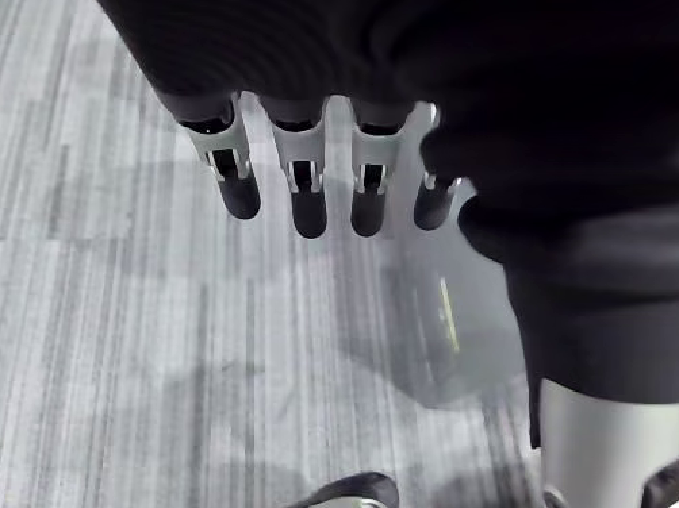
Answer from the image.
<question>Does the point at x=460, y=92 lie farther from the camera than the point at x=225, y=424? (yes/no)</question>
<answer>no</answer>
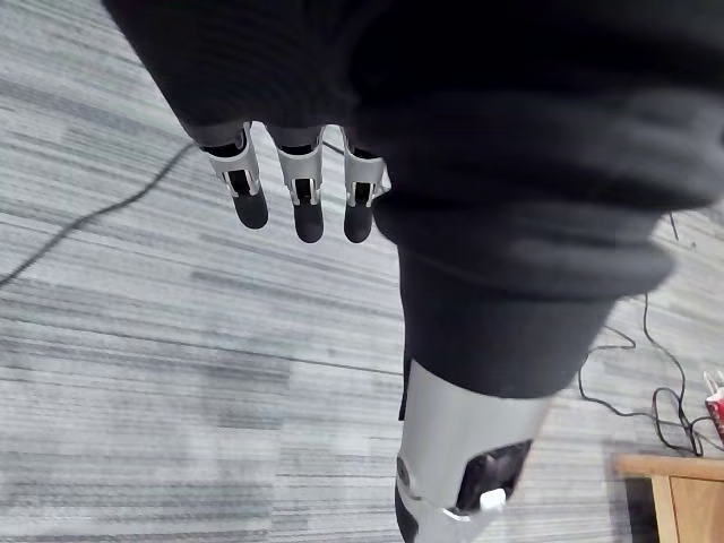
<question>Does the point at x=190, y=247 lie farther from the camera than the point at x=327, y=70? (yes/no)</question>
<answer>yes</answer>
